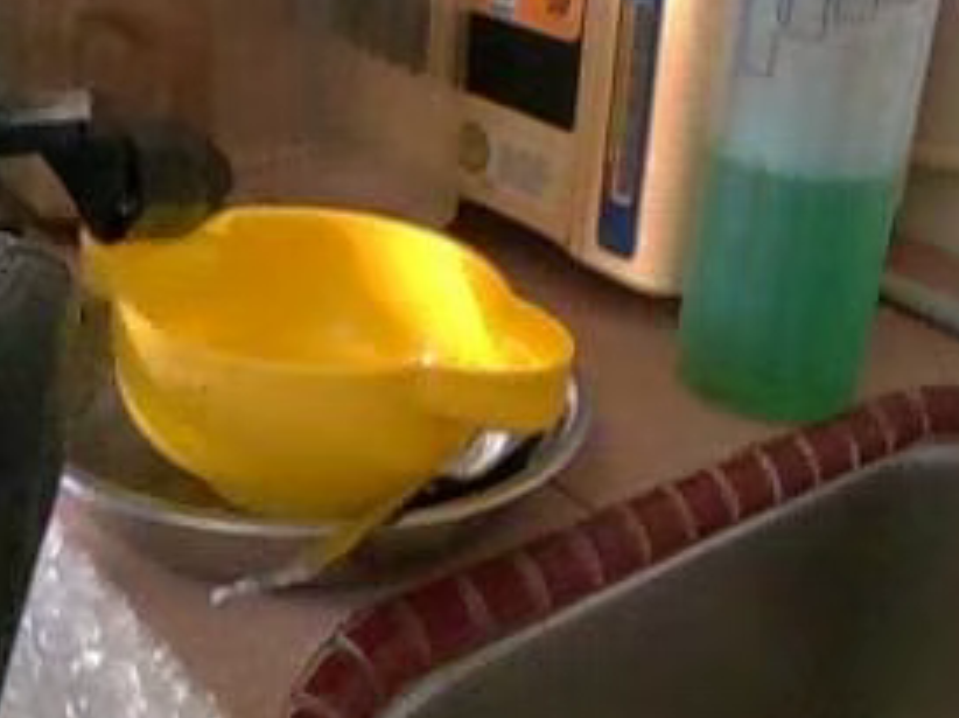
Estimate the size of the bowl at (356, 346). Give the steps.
Real size ≈ 11.0 cm
Edges: (127, 408), (526, 301)
Size in pixels = √((526 − 127)² + (408 − 301)²) = 413 px
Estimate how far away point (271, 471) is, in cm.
34.2
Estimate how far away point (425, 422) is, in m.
0.344
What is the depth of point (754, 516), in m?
0.416
